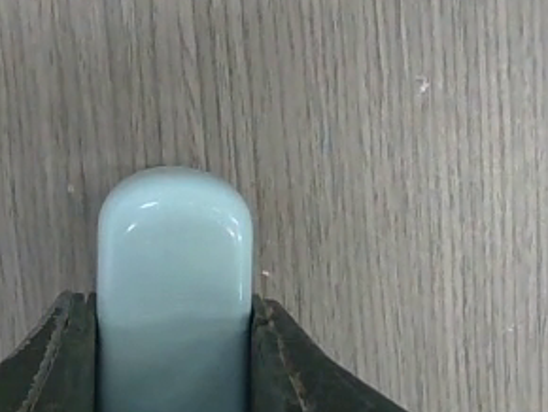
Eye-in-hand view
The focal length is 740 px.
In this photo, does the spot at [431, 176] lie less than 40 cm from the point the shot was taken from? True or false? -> True
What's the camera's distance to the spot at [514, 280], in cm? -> 16.8 cm
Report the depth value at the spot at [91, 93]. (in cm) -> 16.7 cm
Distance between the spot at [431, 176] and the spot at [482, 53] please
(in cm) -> 2.8 cm
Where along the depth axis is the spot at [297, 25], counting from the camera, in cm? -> 16.4 cm
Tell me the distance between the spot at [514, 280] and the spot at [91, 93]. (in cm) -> 10.3 cm
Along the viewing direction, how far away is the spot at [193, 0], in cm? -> 16.5 cm
